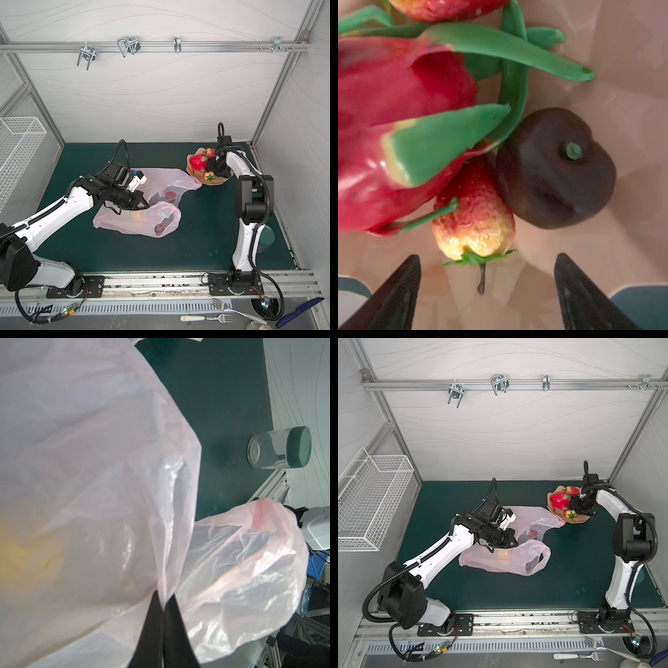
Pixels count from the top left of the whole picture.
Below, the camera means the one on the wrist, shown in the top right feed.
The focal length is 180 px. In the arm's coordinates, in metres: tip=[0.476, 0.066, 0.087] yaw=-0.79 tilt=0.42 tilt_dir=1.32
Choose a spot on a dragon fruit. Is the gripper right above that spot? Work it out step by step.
Dragon fruit: at (343, 128)
Where the gripper would land: (487, 249)
Error right in the image ≈ -0.042 m
Error up in the image ≈ 0.064 m
Image right, in the arm's axes = (cos(yaw), sin(yaw)) = (cos(-0.79), sin(-0.79)) = (0.704, -0.710)
Image up, in the arm's axes = (-sin(yaw), cos(yaw)) = (0.710, 0.704)
Move = error right × image right + error up × image up = -0.042 × (0.704, -0.710) + 0.064 × (0.710, 0.704) = (0.016, 0.075) m
Target = tip + move = (0.476, 0.066) + (0.016, 0.075) = (0.492, 0.141) m
Length of the move = √(0.016² + 0.075²) = 0.077 m
Lined up (within 0.02 m)? 0.077 ≥ 0.02, so no
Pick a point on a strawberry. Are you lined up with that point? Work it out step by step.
Strawberry: at (473, 223)
Where the gripper would land: (487, 249)
Error right in the image ≈ -0.009 m
Error up in the image ≈ 0.014 m
Image right, in the arm's axes = (cos(yaw), sin(yaw)) = (cos(-0.79), sin(-0.79)) = (0.704, -0.710)
Image up, in the arm's axes = (-sin(yaw), cos(yaw)) = (0.710, 0.704)
Move = error right × image right + error up × image up = -0.009 × (0.704, -0.710) + 0.014 × (0.710, 0.704) = (0.004, 0.016) m
Target = tip + move = (0.476, 0.066) + (0.004, 0.016) = (0.480, 0.082) m
Length of the move = √(0.004² + 0.016²) = 0.016 m
Lined up (within 0.02 m)? 0.016 < 0.02, so yes
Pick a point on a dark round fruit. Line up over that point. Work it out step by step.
Dark round fruit: at (554, 171)
Where the gripper would land: (487, 249)
Error right in the image ≈ 0.034 m
Error up in the image ≈ 0.045 m
Image right, in the arm's axes = (cos(yaw), sin(yaw)) = (cos(-0.79), sin(-0.79)) = (0.704, -0.710)
Image up, in the arm's axes = (-sin(yaw), cos(yaw)) = (0.710, 0.704)
Move = error right × image right + error up × image up = 0.034 × (0.704, -0.710) + 0.045 × (0.710, 0.704) = (0.056, 0.008) m
Target = tip + move = (0.476, 0.066) + (0.056, 0.008) = (0.532, 0.074) m
Length of the move = √(0.056² + 0.008²) = 0.057 m
Lined up already (within 0.02 m)? 0.057 ≥ 0.02, so no
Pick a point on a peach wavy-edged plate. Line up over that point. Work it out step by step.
Peach wavy-edged plate: at (642, 200)
Where the gripper would land: (487, 249)
Error right in the image ≈ 0.083 m
Error up in the image ≈ 0.029 m
Image right, in the arm's axes = (cos(yaw), sin(yaw)) = (cos(-0.79), sin(-0.79)) = (0.704, -0.710)
Image up, in the arm's axes = (-sin(yaw), cos(yaw)) = (0.710, 0.704)
Move = error right × image right + error up × image up = 0.083 × (0.704, -0.710) + 0.029 × (0.710, 0.704) = (0.079, -0.039) m
Target = tip + move = (0.476, 0.066) + (0.079, -0.039) = (0.555, 0.027) m
Length of the move = √(0.079² + (-0.039)²) = 0.088 m
Lined up already (within 0.02 m)? 0.088 ≥ 0.02, so no
